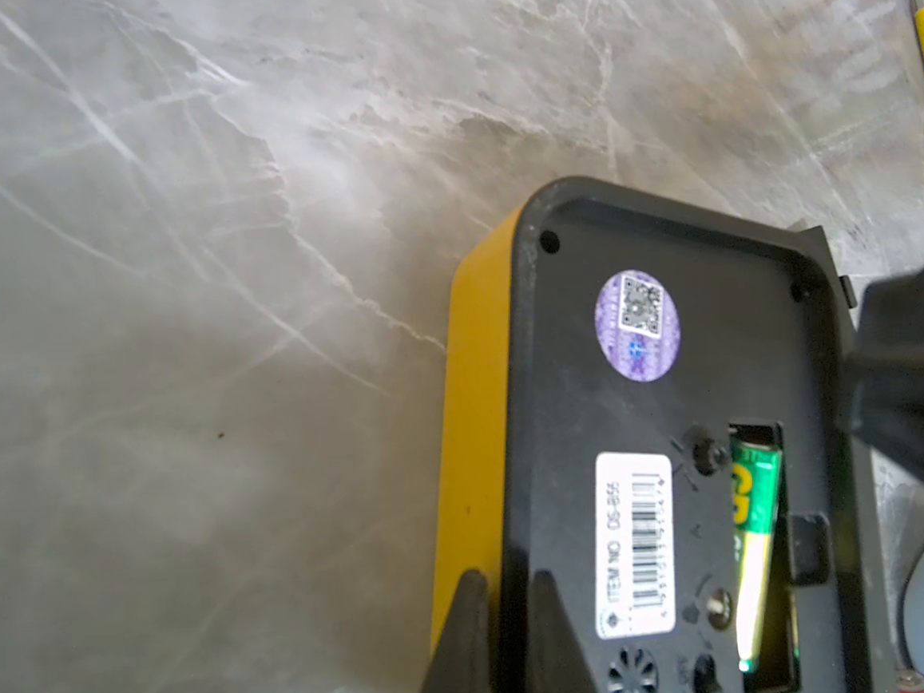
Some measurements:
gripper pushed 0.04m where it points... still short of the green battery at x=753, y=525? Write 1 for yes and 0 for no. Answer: 0
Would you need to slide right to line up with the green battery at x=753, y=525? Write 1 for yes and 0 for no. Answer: 1
